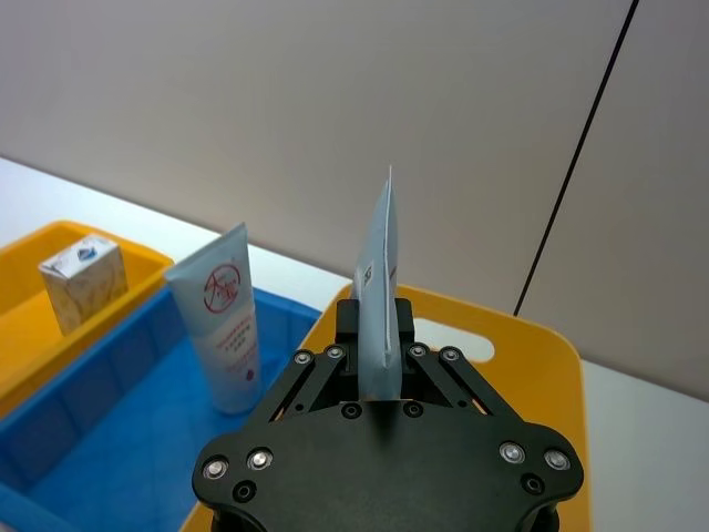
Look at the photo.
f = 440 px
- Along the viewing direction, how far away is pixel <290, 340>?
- approximately 17.6 inches
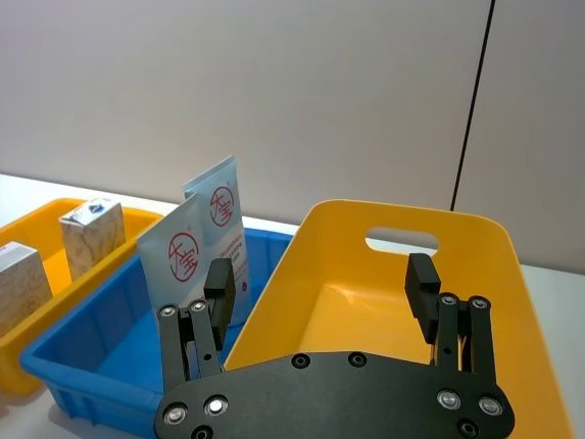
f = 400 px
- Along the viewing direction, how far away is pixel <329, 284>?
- approximately 18.0 inches
